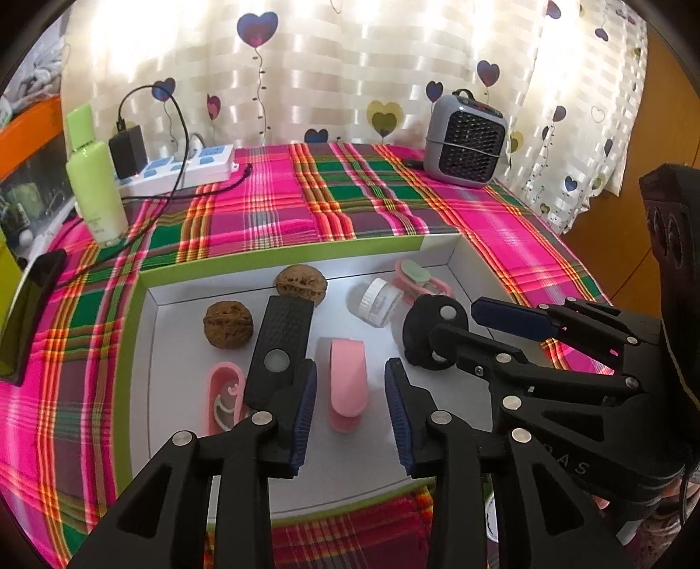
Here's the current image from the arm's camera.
> With x increasing rightward, is the step dx from the image centre to the white tray near (x=470, y=263) positive?
yes
> Which of the image's two halves, left or right, should you print if you want the part of the white tray near (x=470, y=263) in the print?
right
